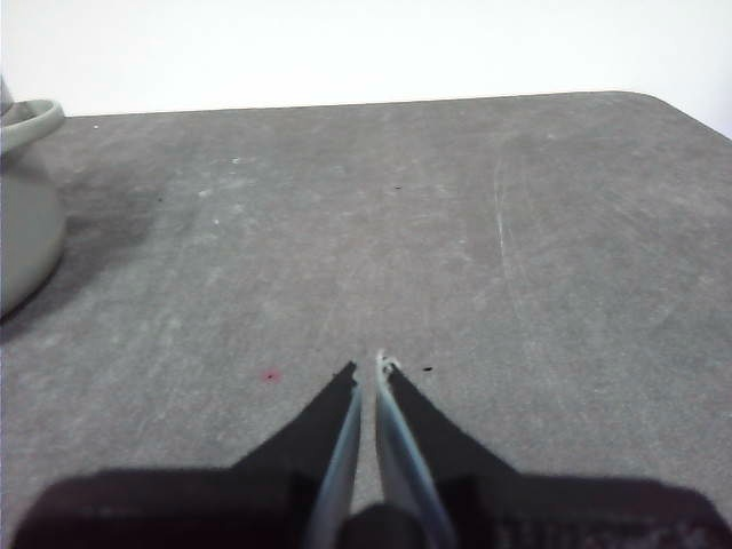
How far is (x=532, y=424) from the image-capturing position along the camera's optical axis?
259 millimetres

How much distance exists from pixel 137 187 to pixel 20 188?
0.194 meters

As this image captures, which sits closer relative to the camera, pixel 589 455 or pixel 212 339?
pixel 589 455

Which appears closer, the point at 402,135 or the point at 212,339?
the point at 212,339

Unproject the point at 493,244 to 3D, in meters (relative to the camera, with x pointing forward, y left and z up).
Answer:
(0.402, -0.092, 0.022)

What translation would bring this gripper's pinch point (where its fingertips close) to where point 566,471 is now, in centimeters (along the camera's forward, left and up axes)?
(10.3, -8.7, -6.5)

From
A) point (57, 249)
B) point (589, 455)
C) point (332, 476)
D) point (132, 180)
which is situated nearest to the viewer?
point (332, 476)

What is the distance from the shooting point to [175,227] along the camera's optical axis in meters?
0.440

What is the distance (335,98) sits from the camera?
2.341 feet

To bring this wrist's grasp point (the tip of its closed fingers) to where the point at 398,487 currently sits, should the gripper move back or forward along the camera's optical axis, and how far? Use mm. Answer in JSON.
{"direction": "back", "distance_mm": 37}

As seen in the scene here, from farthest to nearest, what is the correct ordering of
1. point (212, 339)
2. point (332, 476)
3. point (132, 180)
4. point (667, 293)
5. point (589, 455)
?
point (132, 180)
point (667, 293)
point (212, 339)
point (589, 455)
point (332, 476)

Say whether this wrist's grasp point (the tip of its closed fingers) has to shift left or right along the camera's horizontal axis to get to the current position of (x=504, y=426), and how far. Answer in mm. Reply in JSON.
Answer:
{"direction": "right", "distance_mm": 65}

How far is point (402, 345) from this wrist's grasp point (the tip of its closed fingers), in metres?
0.178

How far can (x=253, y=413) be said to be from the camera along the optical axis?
0.269 metres

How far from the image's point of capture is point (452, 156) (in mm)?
554

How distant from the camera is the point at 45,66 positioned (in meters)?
0.675

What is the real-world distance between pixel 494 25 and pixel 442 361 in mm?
537

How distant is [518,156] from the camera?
547mm

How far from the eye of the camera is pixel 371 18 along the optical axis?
659 millimetres

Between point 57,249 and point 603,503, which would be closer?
point 603,503

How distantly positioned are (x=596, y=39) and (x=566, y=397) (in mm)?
586

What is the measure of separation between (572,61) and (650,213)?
1.161 feet

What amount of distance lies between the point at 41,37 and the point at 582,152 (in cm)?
67.5

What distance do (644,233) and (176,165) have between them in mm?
457

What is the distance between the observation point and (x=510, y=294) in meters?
0.348

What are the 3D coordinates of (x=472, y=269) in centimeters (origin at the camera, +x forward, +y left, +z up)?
(37.4, -7.1, 0.3)

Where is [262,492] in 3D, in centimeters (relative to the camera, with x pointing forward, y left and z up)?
(5.4, 1.2, -2.3)
